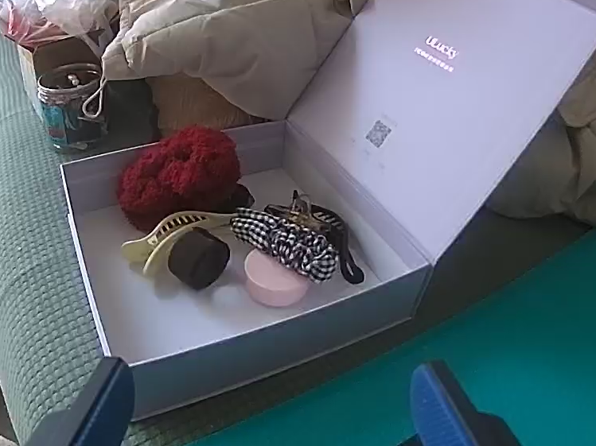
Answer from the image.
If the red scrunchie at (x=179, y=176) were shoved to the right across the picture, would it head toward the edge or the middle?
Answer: The middle.
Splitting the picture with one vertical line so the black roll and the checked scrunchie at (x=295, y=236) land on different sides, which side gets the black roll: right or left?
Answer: Left.
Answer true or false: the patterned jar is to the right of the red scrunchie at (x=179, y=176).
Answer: False.
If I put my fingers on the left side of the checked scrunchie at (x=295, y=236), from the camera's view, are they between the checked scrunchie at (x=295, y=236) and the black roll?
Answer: Yes.
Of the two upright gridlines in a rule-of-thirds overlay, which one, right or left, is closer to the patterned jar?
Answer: Left.
